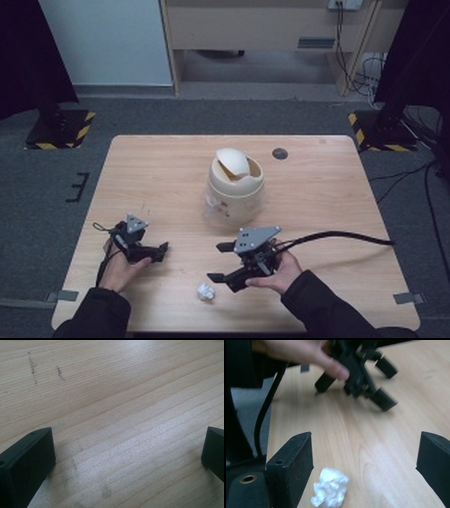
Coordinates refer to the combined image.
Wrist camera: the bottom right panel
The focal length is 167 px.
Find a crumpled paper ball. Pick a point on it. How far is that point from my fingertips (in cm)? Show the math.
Where the fingertips would meet: at (364, 441), depth ≈ 11.2 cm
Crumpled paper ball: at (330, 488), depth ≈ 16.9 cm
Forward = object depth - fingertip depth = 16.9 - 11.2 = 5.7 cm
Right of the fingertips ≈ -3.0 cm
Down from the fingertips ≈ 5.1 cm
Total distance = √(forward² + right² + down²) = √(5.7² + (-3.0)² + 5.1²) = 8.2 cm
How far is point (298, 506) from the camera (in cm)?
18.3
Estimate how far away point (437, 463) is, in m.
0.083
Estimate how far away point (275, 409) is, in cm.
30.1
